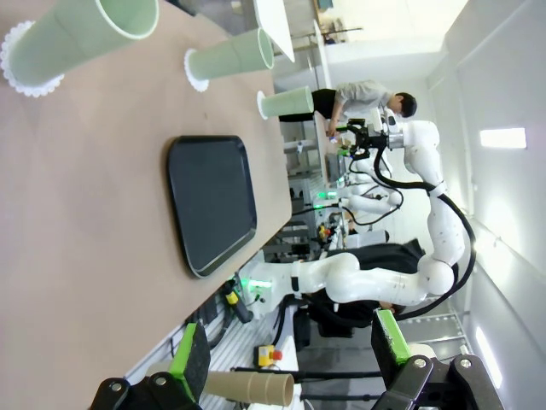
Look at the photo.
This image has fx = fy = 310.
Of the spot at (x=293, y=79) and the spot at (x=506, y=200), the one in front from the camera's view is the spot at (x=506, y=200).
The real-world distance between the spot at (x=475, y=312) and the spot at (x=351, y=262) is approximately 3.60 meters.
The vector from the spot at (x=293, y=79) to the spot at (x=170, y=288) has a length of 3.88 meters.
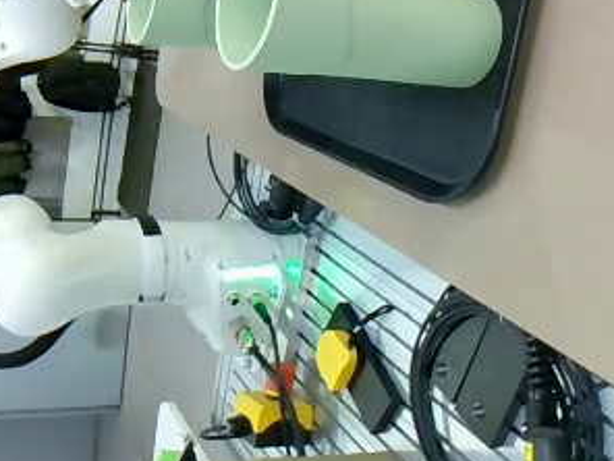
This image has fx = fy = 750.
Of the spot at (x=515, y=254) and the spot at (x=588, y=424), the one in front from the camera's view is the spot at (x=515, y=254).
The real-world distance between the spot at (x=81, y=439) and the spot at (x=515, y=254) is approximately 4.82 meters.
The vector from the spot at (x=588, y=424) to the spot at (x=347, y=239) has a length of 0.40 meters.
